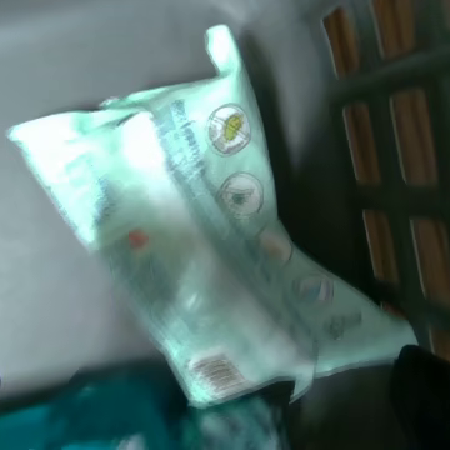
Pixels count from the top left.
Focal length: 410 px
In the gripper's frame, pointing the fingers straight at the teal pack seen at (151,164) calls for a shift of 0.011 meters left and 0.035 meters up.
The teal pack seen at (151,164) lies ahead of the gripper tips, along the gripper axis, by 0.046 meters.
